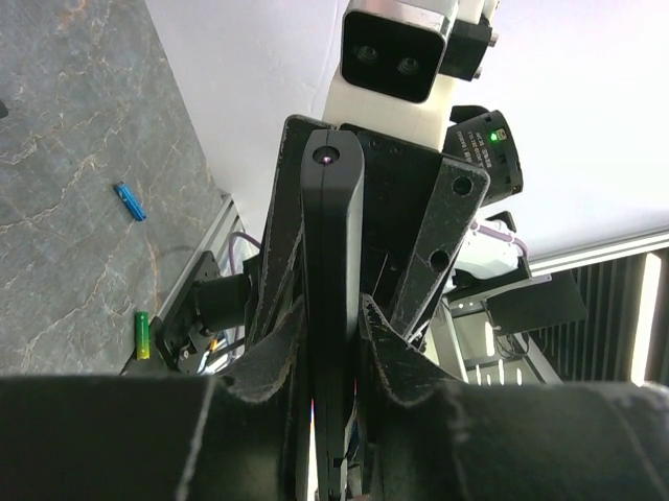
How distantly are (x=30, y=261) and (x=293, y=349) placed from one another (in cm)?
26.4

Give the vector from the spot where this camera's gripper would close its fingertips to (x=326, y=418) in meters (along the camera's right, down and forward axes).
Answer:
(-0.002, 0.031, -0.027)

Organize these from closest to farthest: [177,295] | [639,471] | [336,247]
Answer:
[639,471] → [336,247] → [177,295]

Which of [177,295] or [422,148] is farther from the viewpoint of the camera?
[177,295]

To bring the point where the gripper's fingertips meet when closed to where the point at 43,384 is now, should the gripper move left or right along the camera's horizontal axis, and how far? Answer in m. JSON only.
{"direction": "left", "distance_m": 0.022}

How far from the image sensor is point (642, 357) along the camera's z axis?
8.296 feet

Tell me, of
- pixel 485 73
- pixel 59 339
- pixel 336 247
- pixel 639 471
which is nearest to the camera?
pixel 639 471

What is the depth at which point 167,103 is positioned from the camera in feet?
1.86

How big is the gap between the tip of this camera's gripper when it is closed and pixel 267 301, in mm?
28

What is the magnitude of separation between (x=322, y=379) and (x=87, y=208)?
12.55 inches

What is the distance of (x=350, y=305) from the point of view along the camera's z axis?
100 millimetres

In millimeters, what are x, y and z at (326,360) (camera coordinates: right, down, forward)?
(-4, 29, 107)

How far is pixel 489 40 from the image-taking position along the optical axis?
156 millimetres

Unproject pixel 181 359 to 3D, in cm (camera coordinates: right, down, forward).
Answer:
(-16.2, 11.0, 41.4)

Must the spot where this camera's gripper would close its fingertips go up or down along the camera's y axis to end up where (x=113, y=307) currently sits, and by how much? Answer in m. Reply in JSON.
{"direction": "down", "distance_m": 0.028}

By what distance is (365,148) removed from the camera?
18.2cm

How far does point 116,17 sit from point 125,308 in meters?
0.35

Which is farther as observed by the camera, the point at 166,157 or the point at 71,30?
the point at 166,157

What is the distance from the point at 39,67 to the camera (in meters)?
0.32

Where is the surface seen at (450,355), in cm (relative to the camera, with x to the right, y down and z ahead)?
(28.7, 27.4, 107.8)

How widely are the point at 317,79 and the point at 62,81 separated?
400 millimetres

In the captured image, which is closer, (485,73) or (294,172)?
(294,172)

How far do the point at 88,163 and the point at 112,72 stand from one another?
0.453ft

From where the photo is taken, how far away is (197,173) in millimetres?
614

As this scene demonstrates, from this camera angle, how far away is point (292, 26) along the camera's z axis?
0.63m

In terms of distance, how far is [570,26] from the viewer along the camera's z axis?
65.1 centimetres

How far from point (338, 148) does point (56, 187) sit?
0.31m
